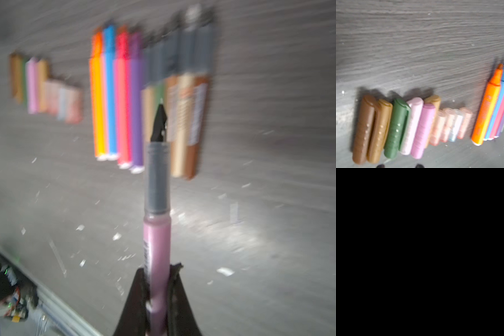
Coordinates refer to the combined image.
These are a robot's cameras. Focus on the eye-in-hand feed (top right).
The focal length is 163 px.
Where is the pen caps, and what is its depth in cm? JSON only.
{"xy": [411, 125], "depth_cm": 15.1}
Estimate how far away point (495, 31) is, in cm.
18.3
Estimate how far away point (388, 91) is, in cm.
14.0
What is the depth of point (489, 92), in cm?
21.5
